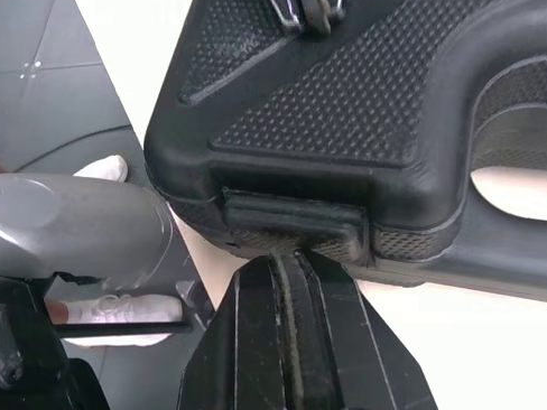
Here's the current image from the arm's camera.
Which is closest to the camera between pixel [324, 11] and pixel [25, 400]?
pixel [324, 11]
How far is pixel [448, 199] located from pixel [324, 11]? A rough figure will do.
0.04m
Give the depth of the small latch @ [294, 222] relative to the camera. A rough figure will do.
0.09m
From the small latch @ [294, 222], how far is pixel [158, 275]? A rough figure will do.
0.41m
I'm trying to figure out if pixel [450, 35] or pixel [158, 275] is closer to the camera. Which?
pixel [450, 35]
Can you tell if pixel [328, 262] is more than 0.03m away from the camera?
yes
